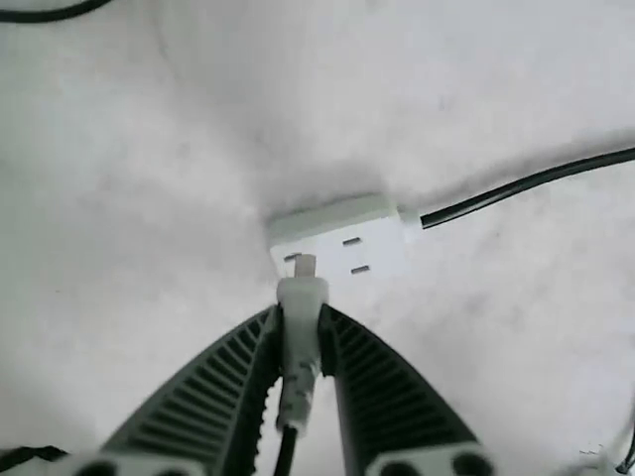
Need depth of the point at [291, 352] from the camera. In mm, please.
Maybe 119mm.
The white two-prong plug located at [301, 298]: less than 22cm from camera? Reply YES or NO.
YES
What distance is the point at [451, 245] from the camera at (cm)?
Somewhere near 17.2cm.
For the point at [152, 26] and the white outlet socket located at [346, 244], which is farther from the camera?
The white outlet socket located at [346, 244] lies farther out.
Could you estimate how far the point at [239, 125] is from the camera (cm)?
Around 15.4cm.
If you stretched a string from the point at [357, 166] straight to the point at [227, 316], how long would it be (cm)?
That's roughly 8.9cm.
